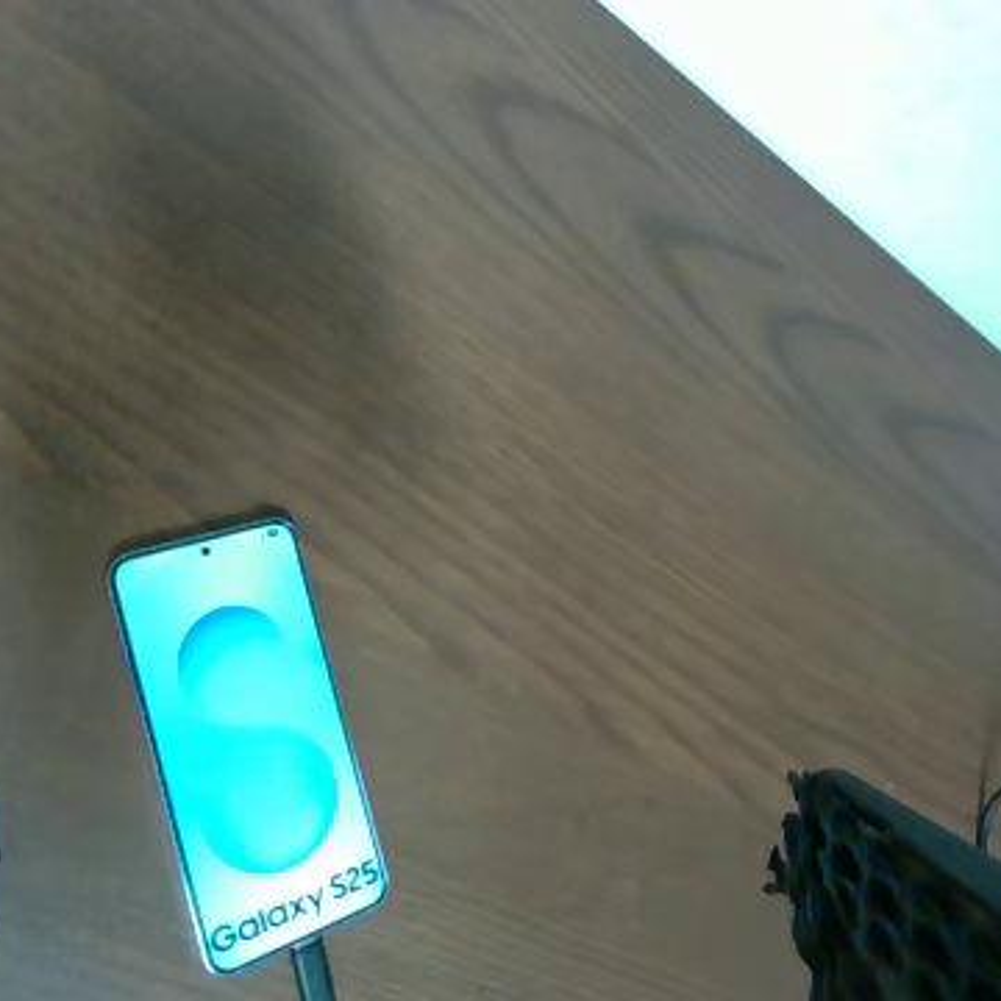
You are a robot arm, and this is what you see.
length (the phone @ x=251, y=746) - 6 in
width of the phone @ x=251, y=746 in scene - 3 in
